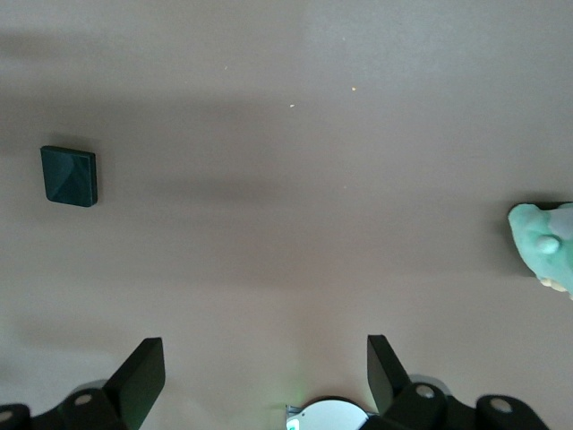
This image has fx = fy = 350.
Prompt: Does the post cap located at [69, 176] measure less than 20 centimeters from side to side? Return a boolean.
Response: true

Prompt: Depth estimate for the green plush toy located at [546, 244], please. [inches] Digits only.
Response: 16.6

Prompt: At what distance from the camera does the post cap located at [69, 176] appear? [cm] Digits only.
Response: 50.5

